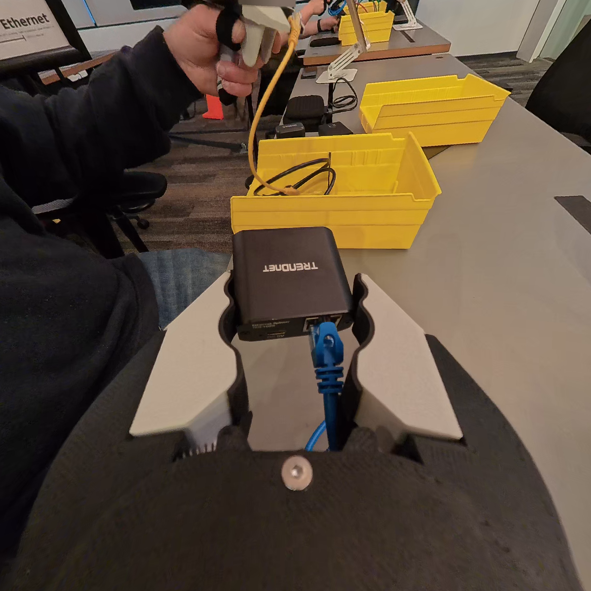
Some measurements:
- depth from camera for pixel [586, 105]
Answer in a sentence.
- The camera is 832mm from pixel [586, 105].
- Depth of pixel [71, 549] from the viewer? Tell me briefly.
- Somewhere near 43mm.
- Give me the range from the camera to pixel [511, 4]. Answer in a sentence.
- The depth is 3362mm.
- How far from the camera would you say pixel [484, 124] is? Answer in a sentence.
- It's 615mm away.
